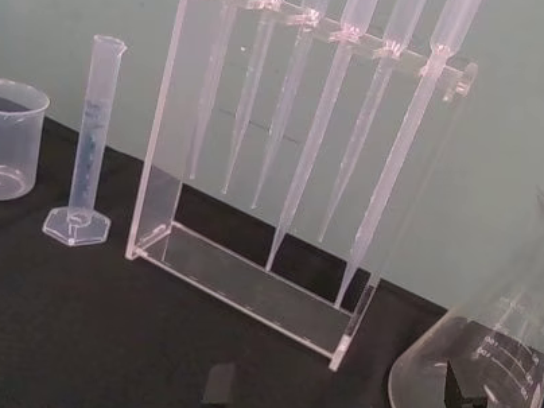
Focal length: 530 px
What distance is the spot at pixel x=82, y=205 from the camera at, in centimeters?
roughly 35.6 cm
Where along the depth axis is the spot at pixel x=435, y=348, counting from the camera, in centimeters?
roughly 28.6 cm
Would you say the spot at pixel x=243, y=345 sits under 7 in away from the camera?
no
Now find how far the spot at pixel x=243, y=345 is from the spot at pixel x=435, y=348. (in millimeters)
roughly 110 mm
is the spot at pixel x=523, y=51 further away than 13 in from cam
yes
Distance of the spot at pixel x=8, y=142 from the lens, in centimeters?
roughly 34.6 cm
